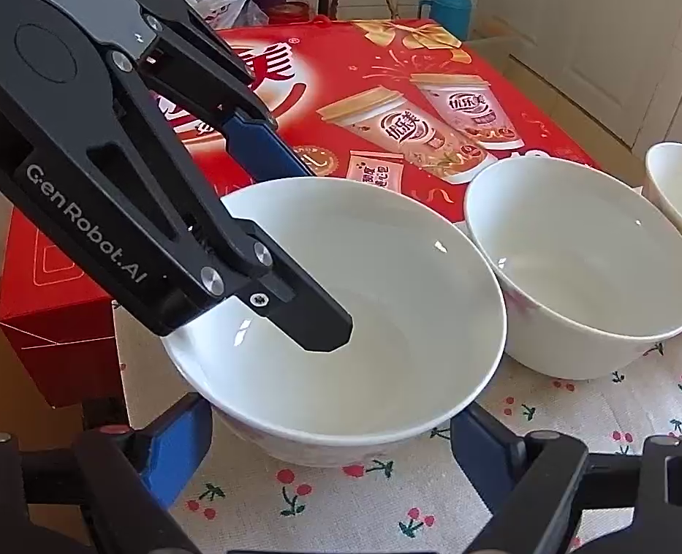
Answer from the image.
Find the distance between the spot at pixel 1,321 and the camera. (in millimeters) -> 240 millimeters
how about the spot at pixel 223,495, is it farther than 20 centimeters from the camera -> no
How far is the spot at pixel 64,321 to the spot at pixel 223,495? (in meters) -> 0.144 meters
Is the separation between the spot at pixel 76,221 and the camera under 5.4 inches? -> yes
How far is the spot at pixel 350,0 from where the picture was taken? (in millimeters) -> 1474 millimeters
